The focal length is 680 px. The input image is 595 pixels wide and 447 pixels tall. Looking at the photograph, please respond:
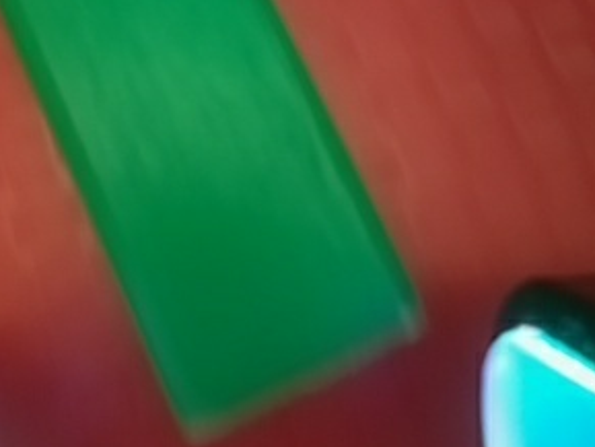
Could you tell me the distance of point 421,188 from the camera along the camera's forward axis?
0.106 m

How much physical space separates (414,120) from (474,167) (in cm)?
1.2

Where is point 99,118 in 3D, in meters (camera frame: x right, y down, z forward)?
(-0.029, -0.015, 0.096)

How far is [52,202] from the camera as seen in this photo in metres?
0.101

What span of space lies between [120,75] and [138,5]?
0.011 meters

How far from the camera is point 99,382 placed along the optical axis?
102 millimetres

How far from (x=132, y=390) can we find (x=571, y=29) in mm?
88

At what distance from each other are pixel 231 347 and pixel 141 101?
38 mm

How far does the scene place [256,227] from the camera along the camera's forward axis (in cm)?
9.9

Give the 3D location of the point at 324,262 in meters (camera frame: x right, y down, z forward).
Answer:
(0.004, 0.006, 0.100)

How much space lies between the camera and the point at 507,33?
108 millimetres

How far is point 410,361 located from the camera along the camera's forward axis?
106 mm

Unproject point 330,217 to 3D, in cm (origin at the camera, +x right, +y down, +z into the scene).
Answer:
(0.5, -0.1, 10.0)

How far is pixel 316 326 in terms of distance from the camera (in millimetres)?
100

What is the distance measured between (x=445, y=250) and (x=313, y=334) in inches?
0.96

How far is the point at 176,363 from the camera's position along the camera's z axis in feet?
0.321

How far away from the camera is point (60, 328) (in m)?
0.101
